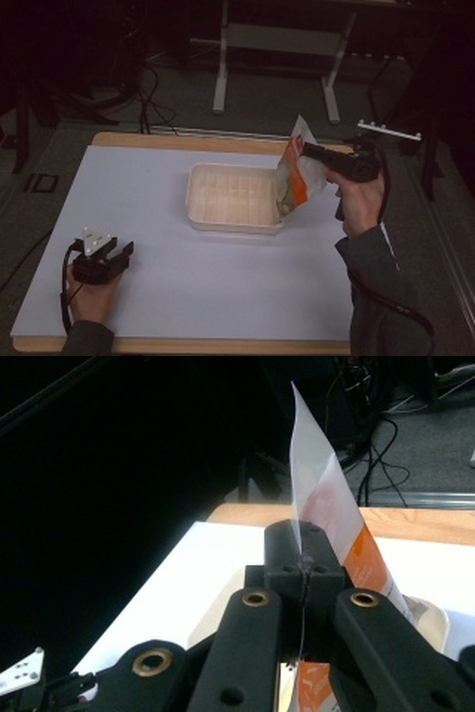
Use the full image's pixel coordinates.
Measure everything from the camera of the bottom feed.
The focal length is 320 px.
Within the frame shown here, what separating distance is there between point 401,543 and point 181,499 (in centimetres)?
111.7

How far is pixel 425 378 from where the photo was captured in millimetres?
1386

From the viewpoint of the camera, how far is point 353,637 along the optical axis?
62 mm

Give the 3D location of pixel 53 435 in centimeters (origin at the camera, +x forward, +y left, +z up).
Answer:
(104.9, 57.8, 31.1)

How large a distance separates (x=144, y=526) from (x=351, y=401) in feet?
3.634

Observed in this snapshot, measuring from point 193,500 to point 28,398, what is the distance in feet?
2.226

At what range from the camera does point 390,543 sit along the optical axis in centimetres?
41.6

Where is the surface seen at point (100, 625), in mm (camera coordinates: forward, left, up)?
(1207, 497, -333)

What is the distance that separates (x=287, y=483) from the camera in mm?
1761

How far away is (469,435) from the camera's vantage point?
1.331m

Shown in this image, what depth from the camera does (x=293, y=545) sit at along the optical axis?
95mm

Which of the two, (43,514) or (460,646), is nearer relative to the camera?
(460,646)

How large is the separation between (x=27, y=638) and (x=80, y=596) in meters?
0.189

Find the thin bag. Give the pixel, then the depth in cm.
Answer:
[320,509], 12.2 cm

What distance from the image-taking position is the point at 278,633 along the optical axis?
0.201 ft

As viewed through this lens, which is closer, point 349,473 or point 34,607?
point 34,607

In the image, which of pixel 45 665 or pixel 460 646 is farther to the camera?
pixel 45 665

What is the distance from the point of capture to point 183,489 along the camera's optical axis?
55.79 inches
